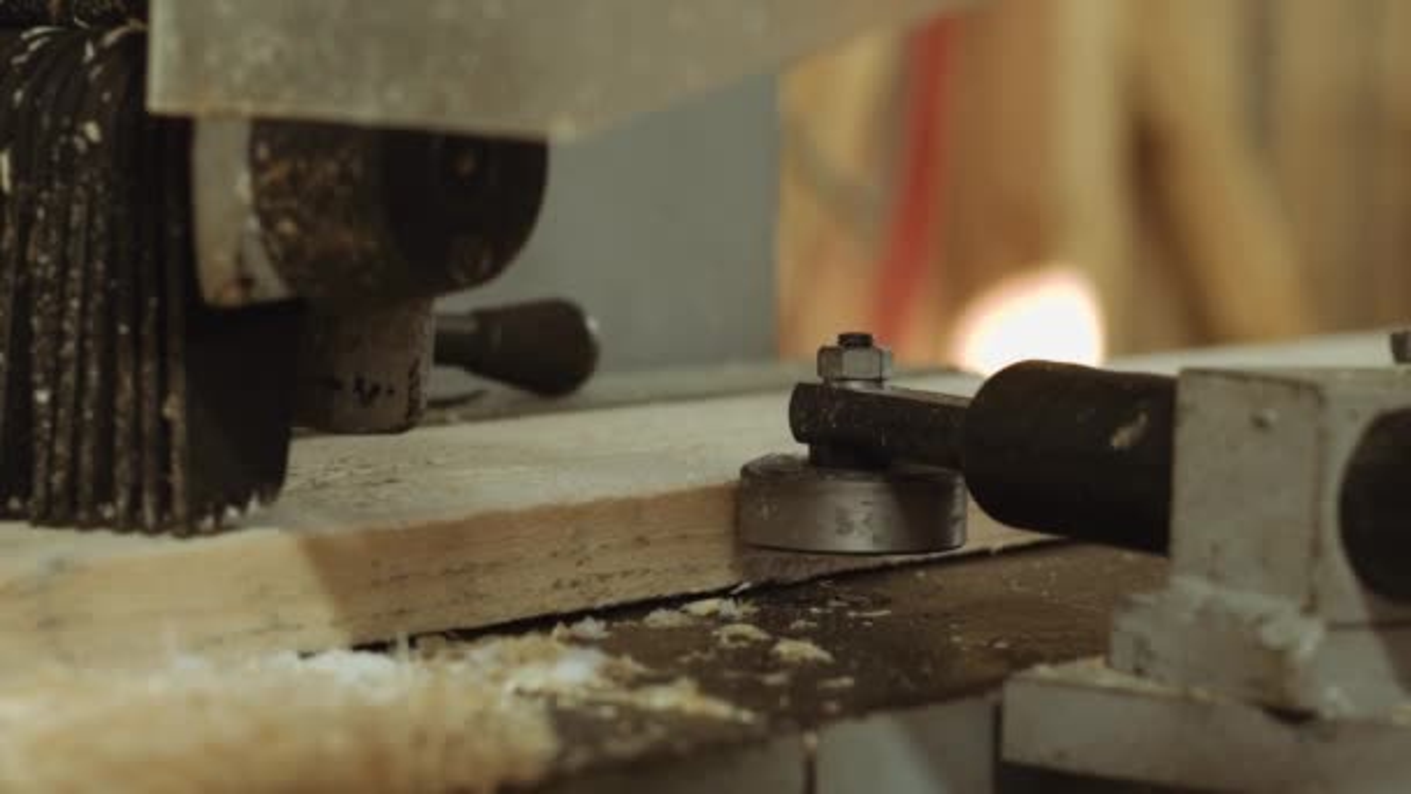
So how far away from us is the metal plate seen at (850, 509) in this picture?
~29.9 inches
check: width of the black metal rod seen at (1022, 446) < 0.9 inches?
No
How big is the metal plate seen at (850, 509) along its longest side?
~2.2 inches
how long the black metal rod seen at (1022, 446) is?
~3.5 inches
